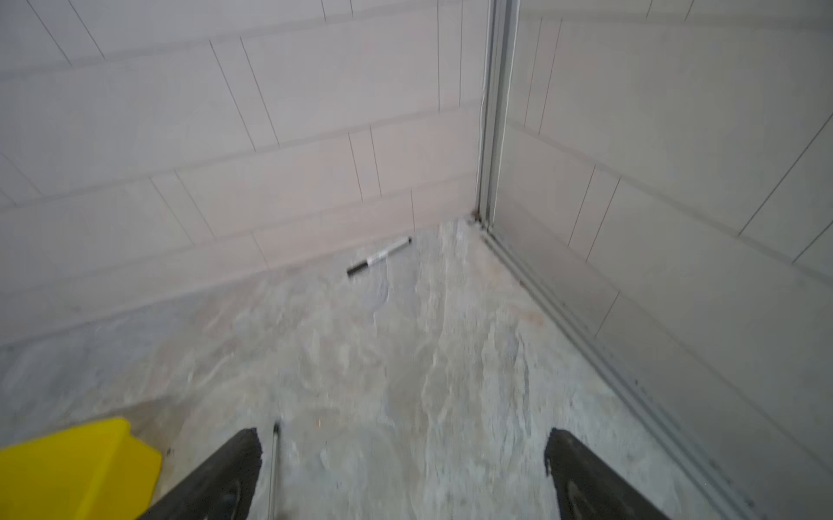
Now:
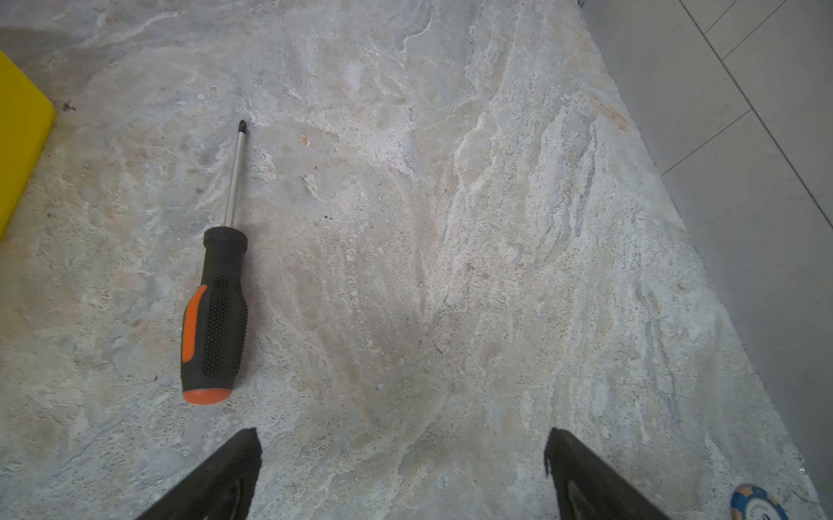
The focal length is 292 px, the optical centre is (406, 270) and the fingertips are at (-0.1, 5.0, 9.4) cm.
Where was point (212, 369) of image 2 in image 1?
out of view
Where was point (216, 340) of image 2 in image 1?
out of view
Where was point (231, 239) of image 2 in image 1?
out of view
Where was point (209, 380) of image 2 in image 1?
out of view
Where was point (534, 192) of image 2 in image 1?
[486, 406]
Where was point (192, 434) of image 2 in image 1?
out of view
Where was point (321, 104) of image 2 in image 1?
[325, 387]
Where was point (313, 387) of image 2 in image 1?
out of view
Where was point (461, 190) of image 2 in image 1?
[431, 425]
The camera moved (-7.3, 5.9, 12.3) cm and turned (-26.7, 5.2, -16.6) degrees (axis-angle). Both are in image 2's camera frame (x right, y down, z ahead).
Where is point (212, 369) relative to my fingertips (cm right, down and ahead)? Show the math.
Match in image 1: out of view, so can't triangulate
Depth by eye ~ 14.8 cm
Right of the camera ~ -9.8 cm
Down from the camera ~ 4.7 cm
From the fingertips = (right, down, depth) - fingertips = (-9.8, 4.7, 14.8) - (-0.1, 5.0, 9.4) = (-9.7, -0.3, 5.4) cm
Would the fingertips close on that exact spot? no
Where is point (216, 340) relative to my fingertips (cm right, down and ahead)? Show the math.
Match in image 1: out of view, so can't triangulate
Depth by eye ~ 15.2 cm
Right of the camera ~ -9.9 cm
Down from the camera ~ 3.4 cm
From the fingertips = (right, down, depth) - fingertips = (-9.9, 3.4, 15.2) - (-0.1, 5.0, 9.4) = (-9.8, -1.6, 5.8) cm
Would the fingertips close on that exact spot? no
